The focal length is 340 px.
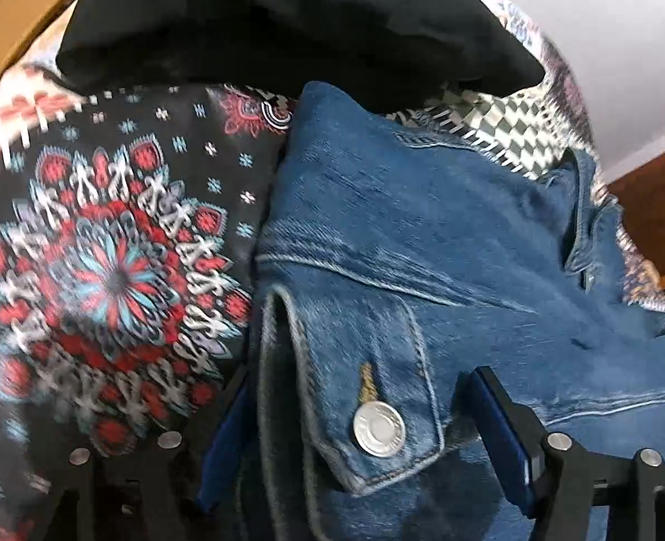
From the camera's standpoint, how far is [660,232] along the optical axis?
125.0 centimetres

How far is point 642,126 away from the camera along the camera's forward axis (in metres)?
1.235

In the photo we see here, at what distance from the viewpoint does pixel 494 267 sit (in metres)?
0.161

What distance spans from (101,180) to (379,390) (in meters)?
0.118

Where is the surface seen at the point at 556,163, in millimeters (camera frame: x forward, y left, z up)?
(259, -206, 104)

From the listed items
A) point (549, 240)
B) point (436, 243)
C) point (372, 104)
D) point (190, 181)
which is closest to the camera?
point (190, 181)

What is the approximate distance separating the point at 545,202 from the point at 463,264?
12.4 centimetres

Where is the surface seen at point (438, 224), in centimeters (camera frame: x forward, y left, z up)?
(15.2, -4.9, 2.2)

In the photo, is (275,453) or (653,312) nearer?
(275,453)

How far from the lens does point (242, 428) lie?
87mm

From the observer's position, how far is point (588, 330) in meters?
0.189

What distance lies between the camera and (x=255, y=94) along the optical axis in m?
0.157

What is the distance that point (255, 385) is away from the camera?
9.8 cm

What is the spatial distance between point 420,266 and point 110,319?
114mm

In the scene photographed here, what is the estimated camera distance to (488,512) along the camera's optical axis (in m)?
0.095

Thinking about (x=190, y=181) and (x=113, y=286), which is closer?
(x=113, y=286)

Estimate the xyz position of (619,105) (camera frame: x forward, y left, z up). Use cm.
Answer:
(118.7, -149.6, 92.4)

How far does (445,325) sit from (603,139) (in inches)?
86.17

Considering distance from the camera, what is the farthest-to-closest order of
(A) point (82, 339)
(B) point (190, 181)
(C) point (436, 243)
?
(C) point (436, 243) → (B) point (190, 181) → (A) point (82, 339)

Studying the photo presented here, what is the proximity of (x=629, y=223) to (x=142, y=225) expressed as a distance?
2.294 meters

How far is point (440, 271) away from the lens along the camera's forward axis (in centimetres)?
13.7

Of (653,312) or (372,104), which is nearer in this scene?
(372,104)

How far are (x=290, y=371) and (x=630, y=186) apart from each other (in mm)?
2372
